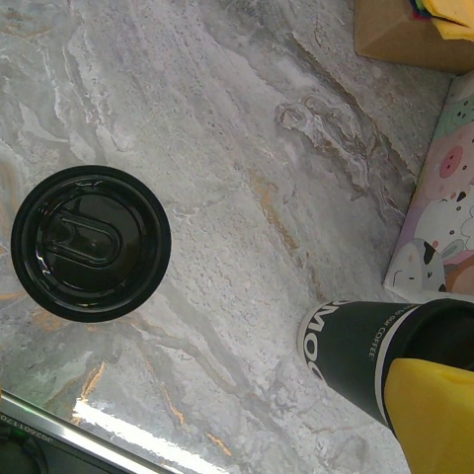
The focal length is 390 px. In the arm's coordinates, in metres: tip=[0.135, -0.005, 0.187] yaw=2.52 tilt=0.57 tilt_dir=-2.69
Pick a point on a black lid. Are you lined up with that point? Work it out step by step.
Black lid: at (91, 236)
Where the gripper would land: (120, 308)
Offset right in the picture ~ -0.016 m
Offset up in the picture ~ 0.044 m
Picture right, in the arm's axes = (cos(yaw), sin(yaw)) = (cos(2.52), sin(2.52)) = (-0.813, 0.582)
Picture up, in the arm's axes = (-sin(yaw), cos(yaw)) = (-0.582, -0.813)
Move = offset right * picture right + offset up * picture up = -0.016 * (-0.813, 0.582) + 0.044 * (-0.582, -0.813) = (-0.013, -0.045) m
New position = tip + move = (0.135, -0.005) + (-0.013, -0.045) = (0.122, -0.050) m
Length of the move = sqrt((-0.013)**2 + (-0.045)**2) = 0.047 m
Lined up (within 0.02 m)? 0.047 >= 0.02, so no
